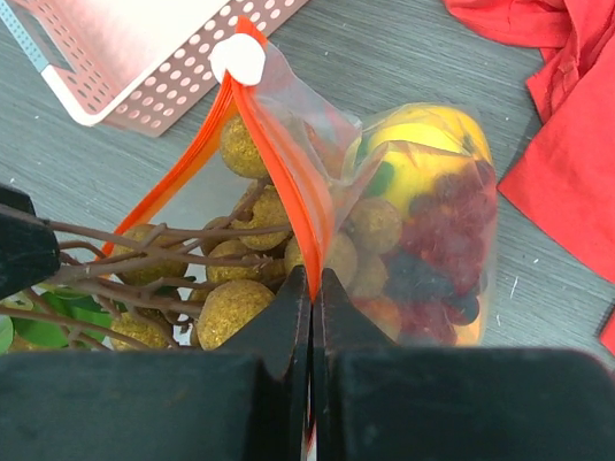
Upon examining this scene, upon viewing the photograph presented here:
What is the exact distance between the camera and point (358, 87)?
14.23 inches

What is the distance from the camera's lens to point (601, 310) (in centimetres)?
31.1

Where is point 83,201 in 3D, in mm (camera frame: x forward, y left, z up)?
(418, 206, 27)

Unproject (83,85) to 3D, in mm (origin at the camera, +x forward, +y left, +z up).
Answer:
(352, 175, 113)

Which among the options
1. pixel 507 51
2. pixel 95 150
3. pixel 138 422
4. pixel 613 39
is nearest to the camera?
pixel 138 422

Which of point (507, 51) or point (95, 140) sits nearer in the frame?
point (507, 51)

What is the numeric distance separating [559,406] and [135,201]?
1.353ft

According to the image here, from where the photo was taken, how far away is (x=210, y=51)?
343mm

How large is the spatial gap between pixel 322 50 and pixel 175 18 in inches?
5.56

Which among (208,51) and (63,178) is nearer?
(208,51)

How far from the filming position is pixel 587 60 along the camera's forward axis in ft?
0.965

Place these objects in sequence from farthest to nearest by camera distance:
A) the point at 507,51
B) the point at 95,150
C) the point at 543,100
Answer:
the point at 95,150
the point at 507,51
the point at 543,100

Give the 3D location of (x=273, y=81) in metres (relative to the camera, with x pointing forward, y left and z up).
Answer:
(0.147, 0.011, 0.049)

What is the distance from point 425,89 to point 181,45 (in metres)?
0.185

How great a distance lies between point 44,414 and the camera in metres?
0.033

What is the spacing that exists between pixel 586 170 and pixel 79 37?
17.57 inches

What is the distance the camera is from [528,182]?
0.319m

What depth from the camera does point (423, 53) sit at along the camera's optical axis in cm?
35.0

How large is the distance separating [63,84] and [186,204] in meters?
0.128

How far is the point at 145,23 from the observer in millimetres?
410

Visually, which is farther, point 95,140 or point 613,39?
point 95,140

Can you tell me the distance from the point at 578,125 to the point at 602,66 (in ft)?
0.129

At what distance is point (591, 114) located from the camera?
29.0 centimetres
